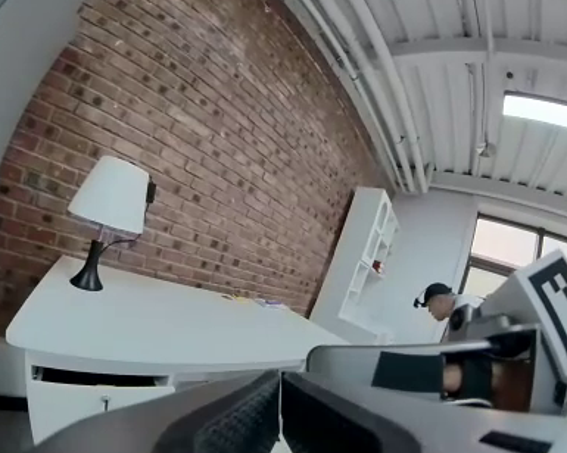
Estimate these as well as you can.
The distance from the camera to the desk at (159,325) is 501 mm.
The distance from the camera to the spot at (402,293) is 2586 mm.
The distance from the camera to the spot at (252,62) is 1132 mm.
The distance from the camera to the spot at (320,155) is 1686 mm.
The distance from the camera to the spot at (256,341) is 654 mm.
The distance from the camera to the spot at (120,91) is 714 mm.
